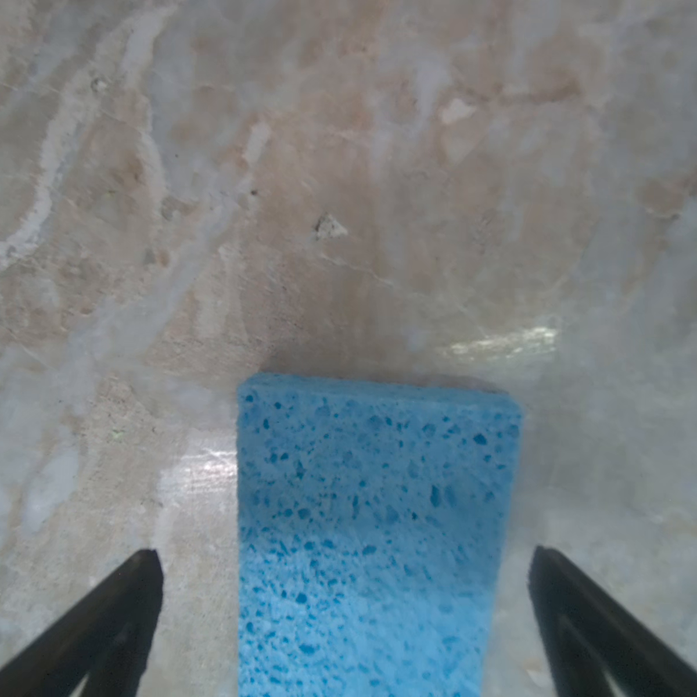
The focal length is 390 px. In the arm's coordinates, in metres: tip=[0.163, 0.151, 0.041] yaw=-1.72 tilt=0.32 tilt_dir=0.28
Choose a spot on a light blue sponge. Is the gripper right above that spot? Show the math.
Light blue sponge: at (377, 470)
Going straight down, the gripper lands at: (350, 524)
Offset right in the image ≈ 0.008 m
Offset up in the image ≈ 0.016 m
Image right, in the arm's axes = (cos(yaw), sin(yaw)) = (cos(-1.72), sin(-1.72)) = (-0.149, -0.989)
Image up, in the arm's axes = (-sin(yaw), cos(yaw)) = (0.989, -0.149)
Move = offset right × image right + offset up × image up = 0.008 × (-0.149, -0.989) + 0.016 × (0.989, -0.149) = (0.015, -0.010) m
New position = tip + move = (0.163, 0.151) + (0.015, -0.010) = (0.178, 0.141) m
Length of the move = √(0.015² + (-0.010)²) = 0.018 m
Lined up (within 0.02 m)? 0.018 < 0.02, so yes
